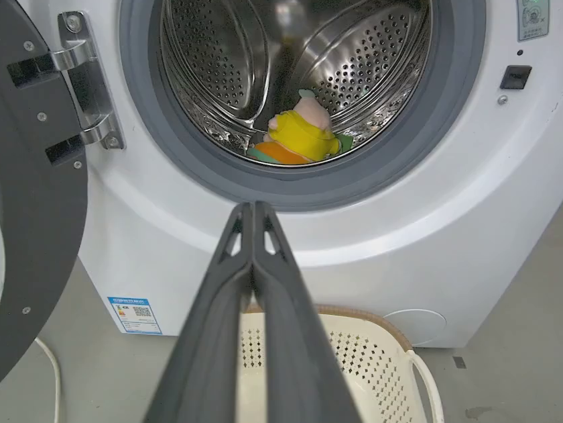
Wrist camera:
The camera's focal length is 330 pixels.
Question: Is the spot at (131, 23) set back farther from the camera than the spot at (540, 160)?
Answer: no

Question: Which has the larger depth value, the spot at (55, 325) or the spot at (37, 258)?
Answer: spot at (55, 325)

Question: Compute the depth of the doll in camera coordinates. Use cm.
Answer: 52.3

